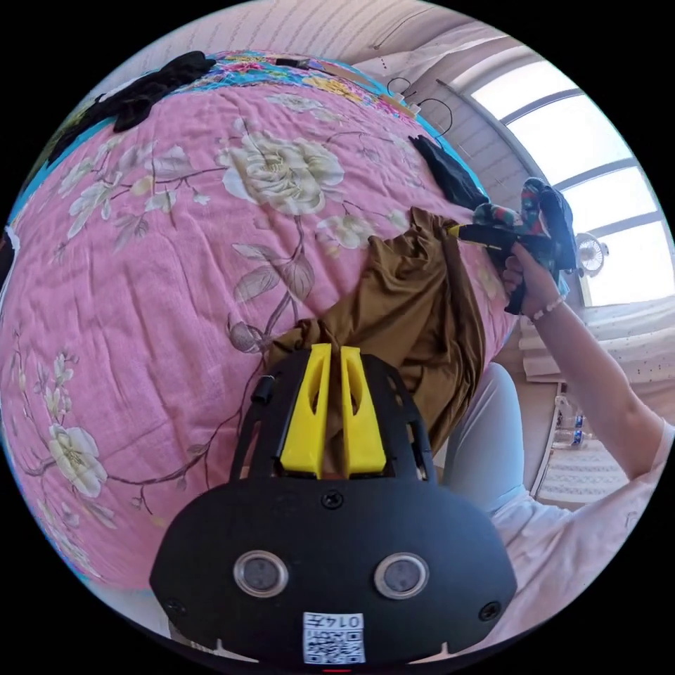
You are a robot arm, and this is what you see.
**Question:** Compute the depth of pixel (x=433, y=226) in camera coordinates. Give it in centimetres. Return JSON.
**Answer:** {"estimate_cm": 27.8}

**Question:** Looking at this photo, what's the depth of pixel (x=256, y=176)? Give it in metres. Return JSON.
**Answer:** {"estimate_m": 0.176}

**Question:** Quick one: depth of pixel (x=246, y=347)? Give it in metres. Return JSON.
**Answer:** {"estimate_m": 0.156}

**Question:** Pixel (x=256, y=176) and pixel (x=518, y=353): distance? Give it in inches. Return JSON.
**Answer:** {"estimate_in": 71.5}

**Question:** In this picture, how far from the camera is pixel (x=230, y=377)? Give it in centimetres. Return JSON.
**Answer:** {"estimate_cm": 14.7}

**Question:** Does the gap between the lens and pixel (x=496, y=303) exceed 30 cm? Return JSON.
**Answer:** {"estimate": true}

